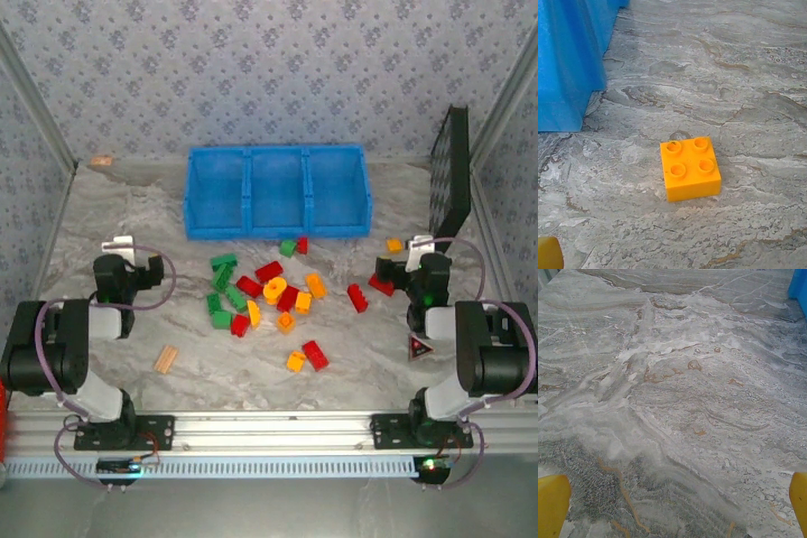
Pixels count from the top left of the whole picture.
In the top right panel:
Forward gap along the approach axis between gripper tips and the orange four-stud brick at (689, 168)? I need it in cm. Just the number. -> 6.8
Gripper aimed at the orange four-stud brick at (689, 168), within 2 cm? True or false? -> true
